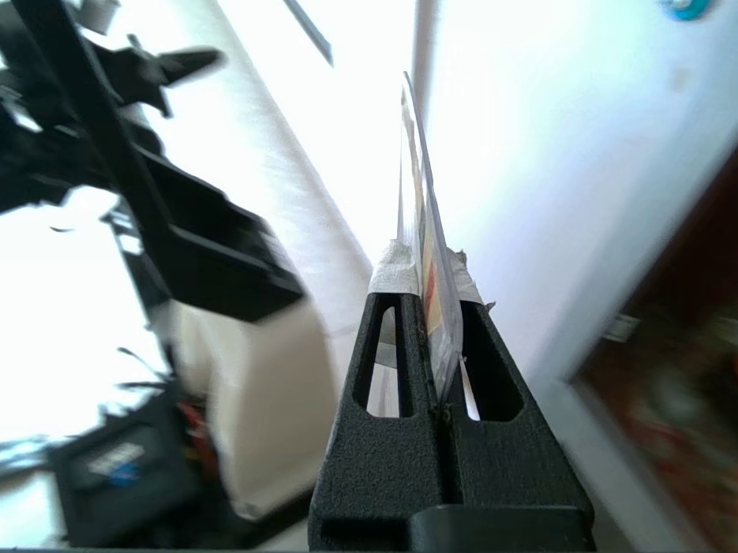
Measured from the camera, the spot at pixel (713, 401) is 45.5 cm away.
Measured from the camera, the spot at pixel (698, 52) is 49.7 cm away.
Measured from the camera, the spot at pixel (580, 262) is 76.2 cm away.
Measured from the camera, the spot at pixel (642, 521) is 46.7 cm away.
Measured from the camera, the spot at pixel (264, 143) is 231.6 cm away.
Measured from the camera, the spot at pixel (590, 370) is 51.8 cm away.
